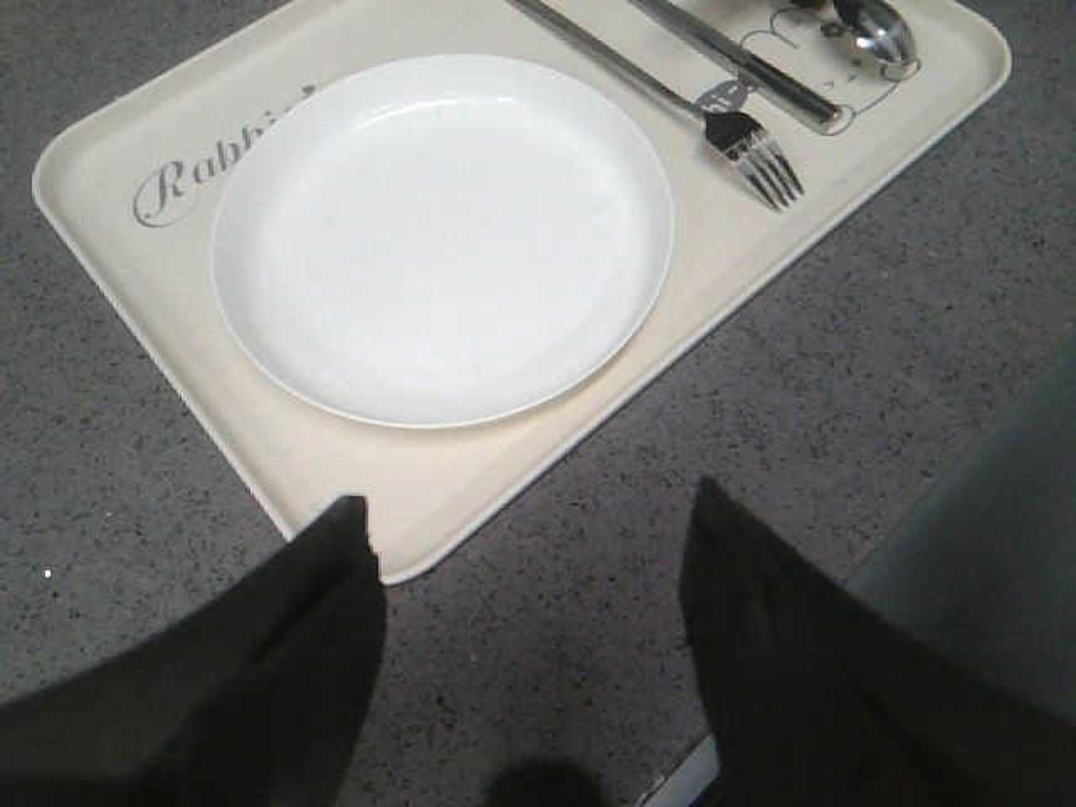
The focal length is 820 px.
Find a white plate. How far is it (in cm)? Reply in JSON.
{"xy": [443, 239], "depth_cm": 34.7}
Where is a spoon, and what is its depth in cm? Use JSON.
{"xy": [880, 29], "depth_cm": 37.7}
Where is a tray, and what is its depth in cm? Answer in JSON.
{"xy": [128, 184], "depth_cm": 37.1}
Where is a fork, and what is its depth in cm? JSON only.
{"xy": [737, 135], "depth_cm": 34.8}
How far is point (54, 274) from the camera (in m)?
0.352
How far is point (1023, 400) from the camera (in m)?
0.303
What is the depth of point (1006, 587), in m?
0.272
